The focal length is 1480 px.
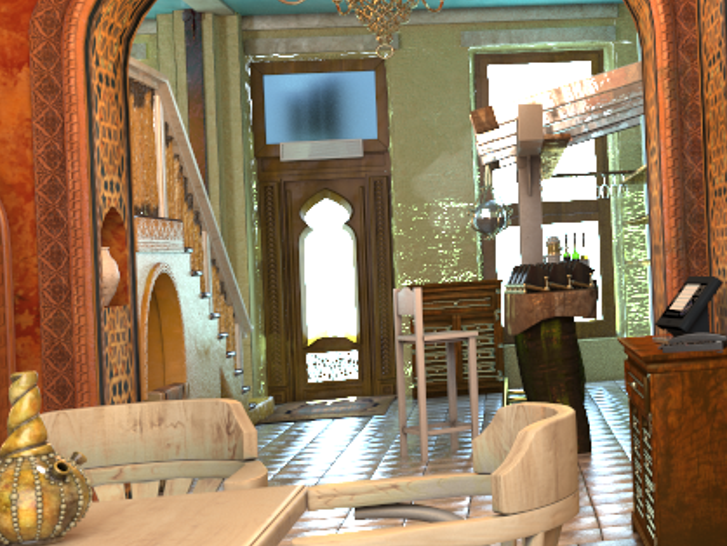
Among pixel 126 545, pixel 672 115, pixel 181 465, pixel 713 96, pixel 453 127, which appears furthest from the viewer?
pixel 453 127

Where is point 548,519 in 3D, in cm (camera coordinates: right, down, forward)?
(38, 49, 299)

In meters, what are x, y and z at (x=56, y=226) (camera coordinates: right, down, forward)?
(-1.80, -0.29, 9.96)

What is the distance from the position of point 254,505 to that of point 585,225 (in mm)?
14353

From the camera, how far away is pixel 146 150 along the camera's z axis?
39.4ft

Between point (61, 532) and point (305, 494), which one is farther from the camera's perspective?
point (305, 494)

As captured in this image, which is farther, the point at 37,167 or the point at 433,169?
the point at 433,169

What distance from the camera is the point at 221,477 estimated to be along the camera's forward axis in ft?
14.1

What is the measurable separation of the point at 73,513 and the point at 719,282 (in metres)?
4.35

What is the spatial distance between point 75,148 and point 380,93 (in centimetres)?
815

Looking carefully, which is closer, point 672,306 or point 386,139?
point 672,306

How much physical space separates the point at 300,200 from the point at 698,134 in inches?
347

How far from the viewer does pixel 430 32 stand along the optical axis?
57.5 feet

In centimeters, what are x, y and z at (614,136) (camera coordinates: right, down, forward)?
(290, -161, 1739)

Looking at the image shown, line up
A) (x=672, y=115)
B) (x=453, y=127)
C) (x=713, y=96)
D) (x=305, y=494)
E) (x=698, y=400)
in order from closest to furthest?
(x=305, y=494)
(x=698, y=400)
(x=713, y=96)
(x=672, y=115)
(x=453, y=127)

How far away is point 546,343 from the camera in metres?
11.1

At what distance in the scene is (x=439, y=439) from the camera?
13.0 metres

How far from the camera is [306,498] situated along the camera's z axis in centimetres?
360

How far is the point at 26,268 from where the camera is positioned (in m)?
10.00

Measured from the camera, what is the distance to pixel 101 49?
10396mm

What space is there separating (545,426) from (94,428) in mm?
1747

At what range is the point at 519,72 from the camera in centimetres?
1755

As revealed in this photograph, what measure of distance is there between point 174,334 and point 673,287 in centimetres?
445
